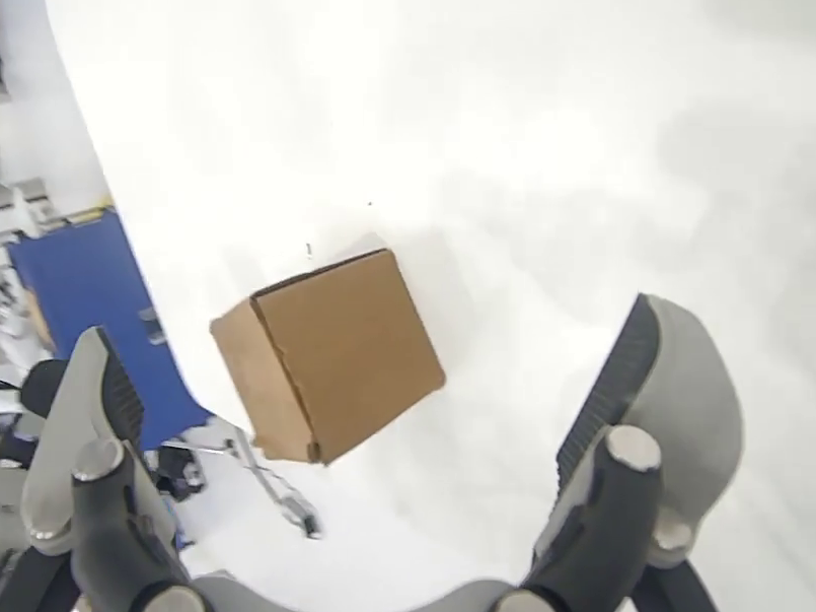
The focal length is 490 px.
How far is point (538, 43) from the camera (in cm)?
16.5
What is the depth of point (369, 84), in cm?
23.1
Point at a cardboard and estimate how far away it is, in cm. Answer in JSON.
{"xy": [327, 352], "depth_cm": 23.0}
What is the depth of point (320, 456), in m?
0.222
